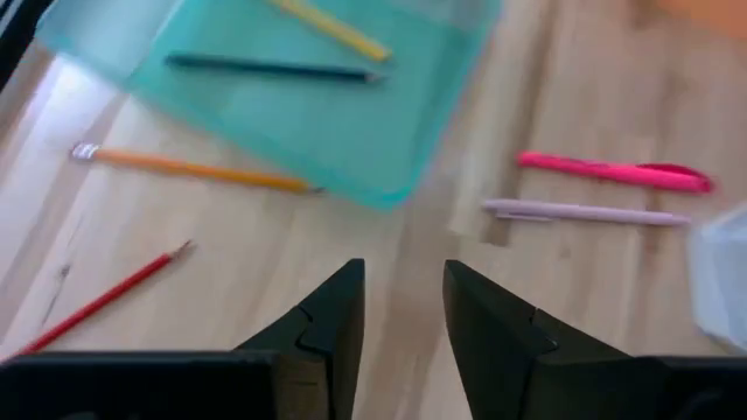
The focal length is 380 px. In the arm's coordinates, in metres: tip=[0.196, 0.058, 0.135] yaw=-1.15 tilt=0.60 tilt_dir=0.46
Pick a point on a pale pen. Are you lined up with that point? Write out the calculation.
Pale pen: at (583, 214)
Going straight down, the gripper lands at: (397, 297)
Offset right in the image ≈ 0.133 m
Offset up in the image ≈ 0.058 m
Image right, in the arm's axes = (cos(yaw), sin(yaw)) = (cos(-1.15), sin(-1.15)) = (0.408, -0.913)
Image up, in the arm's axes = (-sin(yaw), cos(yaw)) = (0.913, 0.408)
Move = offset right × image right + offset up × image up = 0.133 × (0.408, -0.913) + 0.058 × (0.913, 0.408) = (0.107, -0.098) m
New position = tip + move = (0.196, 0.058) + (0.107, -0.098) = (0.303, -0.040) m
Length of the move = √(0.107² + (-0.098)²) = 0.145 m
Lined up (within 0.02 m)? 0.145 ≥ 0.02, so no
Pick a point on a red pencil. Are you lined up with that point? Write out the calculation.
Red pencil: at (103, 300)
Going straight down, the gripper lands at: (397, 297)
Offset right in the image ≈ -0.202 m
Offset up in the image ≈ -0.003 m
Image right, in the arm's axes = (cos(yaw), sin(yaw)) = (cos(-1.15), sin(-1.15)) = (0.408, -0.913)
Image up, in the arm's axes = (-sin(yaw), cos(yaw)) = (0.913, 0.408)
Move = offset right × image right + offset up × image up = -0.202 × (0.408, -0.913) + (-0.003) × (0.913, 0.408) = (-0.085, 0.183) m
New position = tip + move = (0.196, 0.058) + (-0.085, 0.183) = (0.111, 0.241) m
Length of the move = √((-0.085)² + 0.183²) = 0.202 m
Lined up (within 0.02 m)? 0.202 ≥ 0.02, so no
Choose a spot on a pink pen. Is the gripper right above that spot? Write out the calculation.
Pink pen: at (613, 175)
Going straight down, the gripper lands at: (397, 297)
Offset right in the image ≈ 0.158 m
Offset up in the image ≈ 0.086 m
Image right, in the arm's axes = (cos(yaw), sin(yaw)) = (cos(-1.15), sin(-1.15)) = (0.408, -0.913)
Image up, in the arm's axes = (-sin(yaw), cos(yaw)) = (0.913, 0.408)
Move = offset right × image right + offset up × image up = 0.158 × (0.408, -0.913) + 0.086 × (0.913, 0.408) = (0.143, -0.109) m
New position = tip + move = (0.196, 0.058) + (0.143, -0.109) = (0.339, -0.051) m
Length of the move = √(0.143² + (-0.109)²) = 0.180 m
Lined up (within 0.02 m)? 0.180 ≥ 0.02, so no
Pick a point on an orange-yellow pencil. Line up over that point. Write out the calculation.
Orange-yellow pencil: at (193, 170)
Going straight down, the gripper lands at: (397, 297)
Offset right in the image ≈ -0.150 m
Offset up in the image ≈ 0.091 m
Image right, in the arm's axes = (cos(yaw), sin(yaw)) = (cos(-1.15), sin(-1.15)) = (0.408, -0.913)
Image up, in the arm's axes = (-sin(yaw), cos(yaw)) = (0.913, 0.408)
Move = offset right × image right + offset up × image up = -0.150 × (0.408, -0.913) + 0.091 × (0.913, 0.408) = (0.022, 0.174) m
New position = tip + move = (0.196, 0.058) + (0.022, 0.174) = (0.218, 0.232) m
Length of the move = √(0.022² + 0.174²) = 0.175 m
Lined up before the move (within 0.02 m)? 0.175 ≥ 0.02, so no
